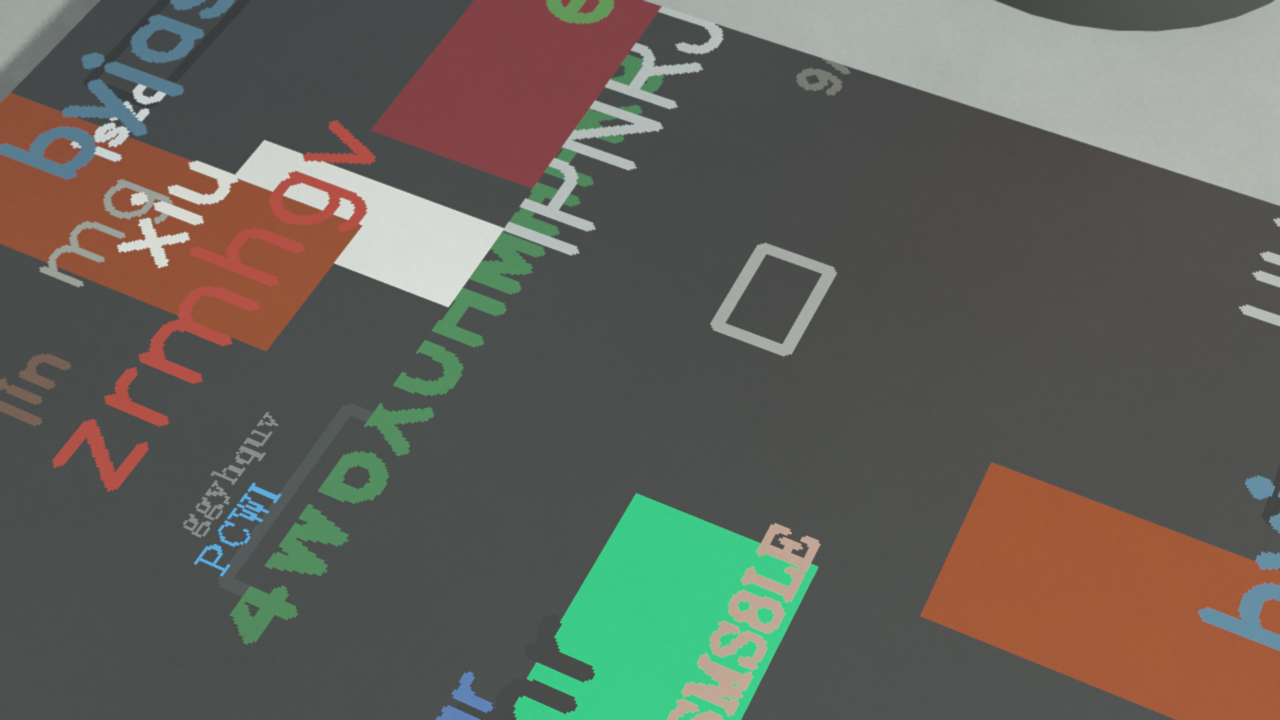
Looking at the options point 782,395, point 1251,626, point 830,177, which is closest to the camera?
point 1251,626

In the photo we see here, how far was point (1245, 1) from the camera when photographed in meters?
0.301

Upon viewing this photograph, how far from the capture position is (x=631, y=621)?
22.6 centimetres

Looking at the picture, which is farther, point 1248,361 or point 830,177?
point 830,177

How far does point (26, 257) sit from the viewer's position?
0.262 meters

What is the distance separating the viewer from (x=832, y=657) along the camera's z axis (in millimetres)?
223

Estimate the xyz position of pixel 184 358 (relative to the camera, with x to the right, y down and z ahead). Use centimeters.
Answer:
(-6.0, 0.0, 25.1)

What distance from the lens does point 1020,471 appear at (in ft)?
0.783

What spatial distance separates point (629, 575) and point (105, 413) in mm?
72

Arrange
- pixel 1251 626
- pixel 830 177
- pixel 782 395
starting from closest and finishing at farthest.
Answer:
1. pixel 1251 626
2. pixel 782 395
3. pixel 830 177

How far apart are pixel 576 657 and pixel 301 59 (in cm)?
10.9

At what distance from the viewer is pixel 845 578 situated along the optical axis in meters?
0.230

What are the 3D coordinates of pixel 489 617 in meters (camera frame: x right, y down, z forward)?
(-0.018, 0.030, 0.227)

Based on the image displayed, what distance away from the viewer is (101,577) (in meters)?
0.231

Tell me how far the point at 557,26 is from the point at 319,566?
0.098 m

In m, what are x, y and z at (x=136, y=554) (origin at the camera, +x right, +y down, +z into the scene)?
(-0.061, 0.024, 0.233)

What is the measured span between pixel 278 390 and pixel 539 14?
0.077 meters

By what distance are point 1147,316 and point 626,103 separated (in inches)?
3.14

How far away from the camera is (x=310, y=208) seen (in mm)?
267

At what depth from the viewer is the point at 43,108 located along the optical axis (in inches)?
11.02

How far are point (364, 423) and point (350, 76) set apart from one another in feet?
0.208
